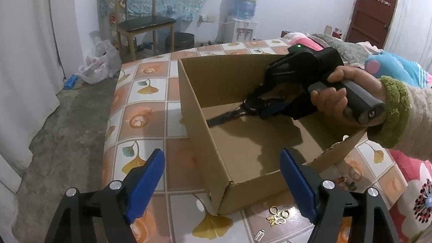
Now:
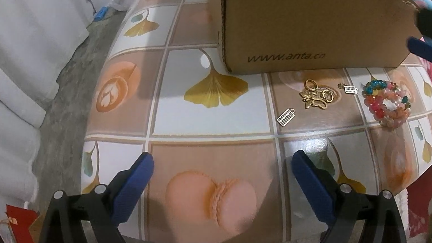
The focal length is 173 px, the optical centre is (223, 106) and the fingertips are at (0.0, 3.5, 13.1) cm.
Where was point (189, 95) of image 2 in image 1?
[195, 233]
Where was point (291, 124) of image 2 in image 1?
[263, 239]
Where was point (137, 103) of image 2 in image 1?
[160, 239]
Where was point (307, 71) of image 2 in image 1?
[270, 199]
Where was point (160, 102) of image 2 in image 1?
[176, 238]
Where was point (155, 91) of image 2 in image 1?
[170, 230]
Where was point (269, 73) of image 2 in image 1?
[245, 209]
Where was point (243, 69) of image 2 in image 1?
[228, 212]
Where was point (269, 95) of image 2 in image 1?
[246, 224]
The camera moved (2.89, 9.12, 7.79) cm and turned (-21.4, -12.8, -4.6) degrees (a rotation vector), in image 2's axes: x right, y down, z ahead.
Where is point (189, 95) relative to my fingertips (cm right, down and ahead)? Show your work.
In image 1: (195, 233)
Lens distortion: too large to triangulate
Depth ≈ 14.2 cm
Right of the camera = (x - centre x) × depth / focal length = (189 - 223) × 14.2 / 173 = -2.8 cm
Down from the camera = (y - centre y) × depth / focal length = (95 - 106) × 14.2 / 173 = -0.9 cm
From the fingertips = (right, down, depth) - fingertips = (-2.8, -0.9, 14.2) - (0.0, 3.5, 13.1) = (-2.8, -4.4, 1.1) cm
Would the fingertips close on that exact spot? no
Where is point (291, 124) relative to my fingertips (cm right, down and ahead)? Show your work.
In image 1: (263, 239)
Lens distortion: too large to triangulate
Depth ≈ 12.9 cm
Right of the camera ≈ 5.4 cm
Down from the camera ≈ 1.5 cm
From the fingertips = (right, down, depth) - fingertips = (5.4, 1.5, 12.9) - (0.0, 3.5, 13.1) = (5.4, -2.0, -0.2) cm
Would the fingertips close on that exact spot? no
